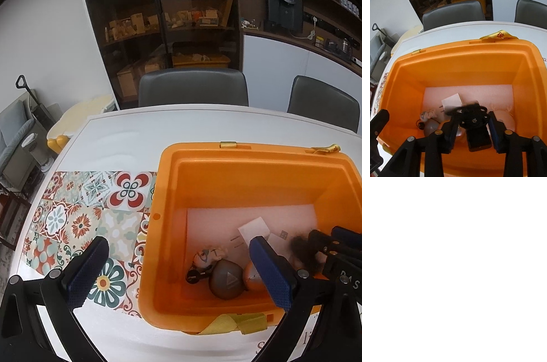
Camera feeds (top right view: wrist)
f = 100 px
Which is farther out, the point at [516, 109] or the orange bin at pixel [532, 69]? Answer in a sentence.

It's the point at [516, 109].

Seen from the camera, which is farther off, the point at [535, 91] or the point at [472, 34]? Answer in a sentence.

The point at [472, 34] is farther.

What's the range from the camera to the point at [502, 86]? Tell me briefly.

About 22.1 cm.

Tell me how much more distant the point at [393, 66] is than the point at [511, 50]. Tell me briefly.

Just about 6.3 cm.

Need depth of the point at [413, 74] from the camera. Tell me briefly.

Roughly 22.1 cm from the viewpoint.

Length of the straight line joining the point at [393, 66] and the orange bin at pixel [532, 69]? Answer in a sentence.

I get 27.3 cm.

